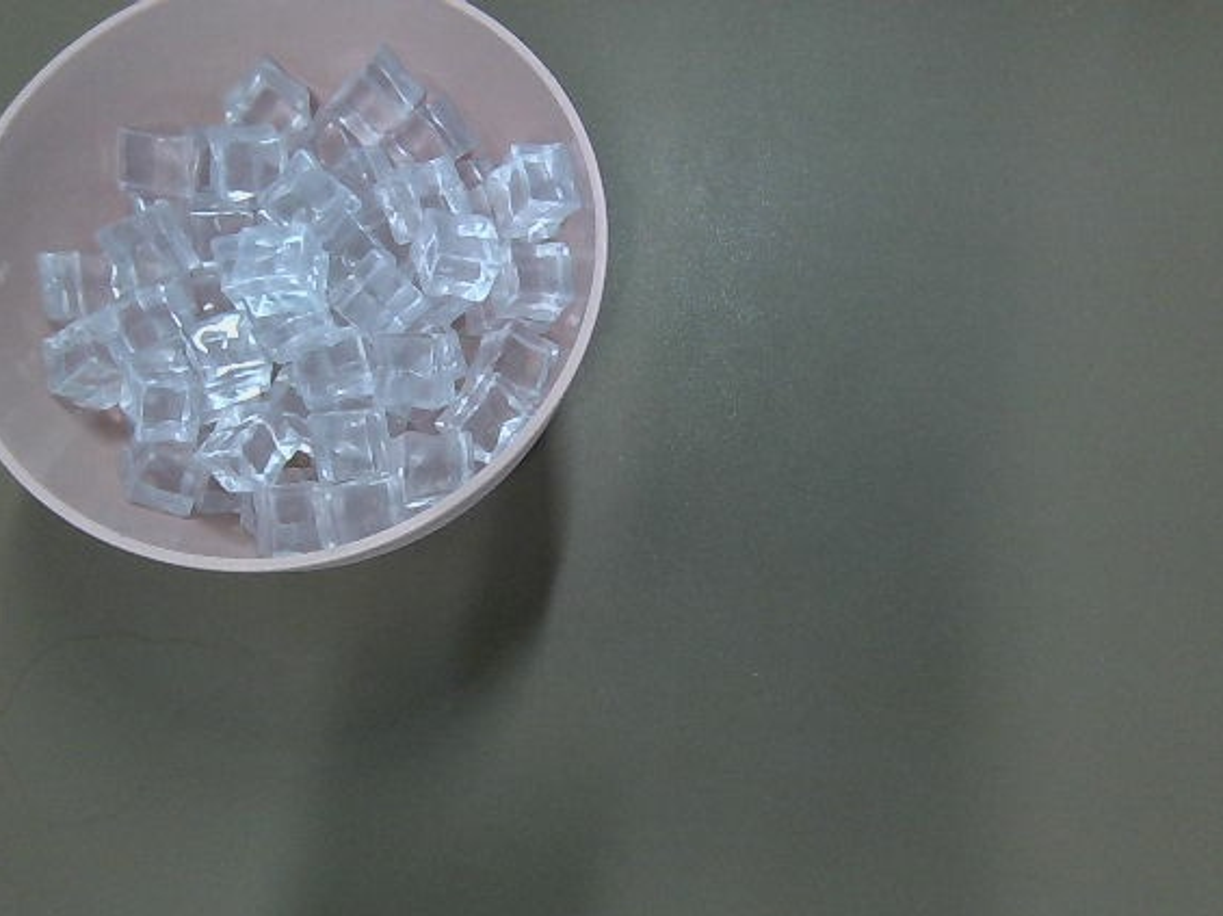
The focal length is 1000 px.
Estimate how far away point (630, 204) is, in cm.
40.5
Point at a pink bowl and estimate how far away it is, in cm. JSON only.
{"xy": [156, 63], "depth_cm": 33.7}
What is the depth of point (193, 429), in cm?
33.1
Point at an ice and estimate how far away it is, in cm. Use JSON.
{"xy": [379, 96], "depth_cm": 34.9}
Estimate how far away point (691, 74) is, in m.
0.418
